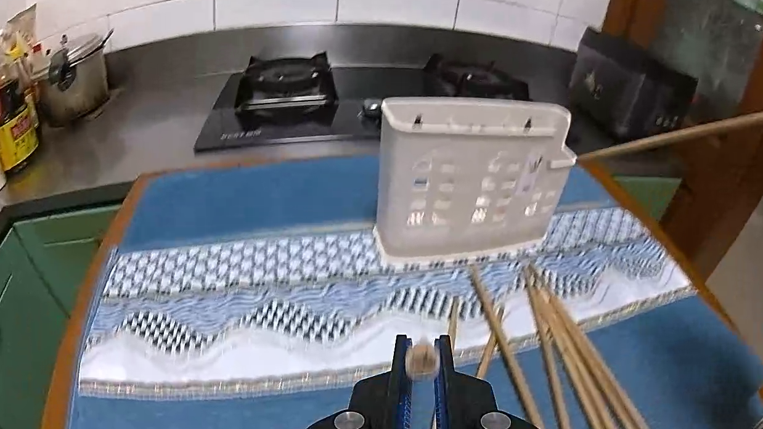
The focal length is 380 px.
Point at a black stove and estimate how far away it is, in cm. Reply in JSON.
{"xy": [279, 100], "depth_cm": 66.0}
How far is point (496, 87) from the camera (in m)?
0.797
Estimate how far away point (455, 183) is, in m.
0.323
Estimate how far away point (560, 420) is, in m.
0.261
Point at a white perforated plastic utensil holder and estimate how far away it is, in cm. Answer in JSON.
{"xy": [474, 175], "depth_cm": 32.1}
